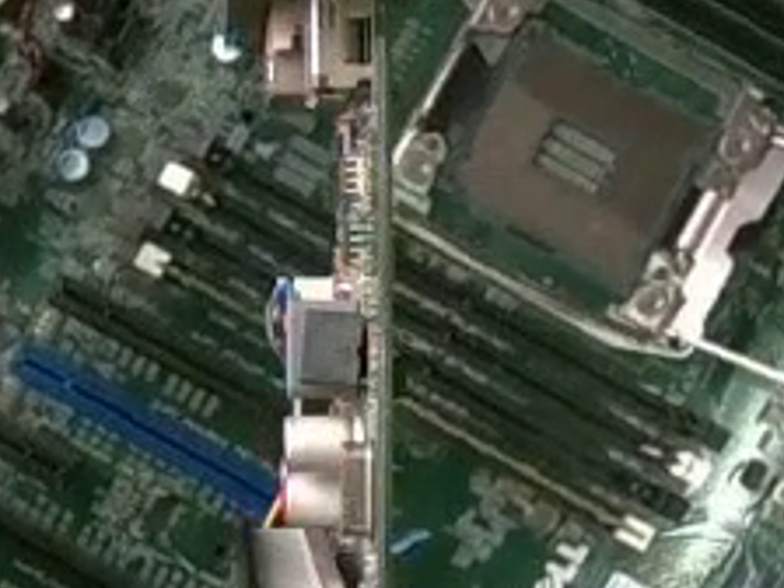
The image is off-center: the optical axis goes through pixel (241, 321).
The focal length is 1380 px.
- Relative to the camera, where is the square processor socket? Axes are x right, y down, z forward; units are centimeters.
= (9.0, -4.2, 36.2)
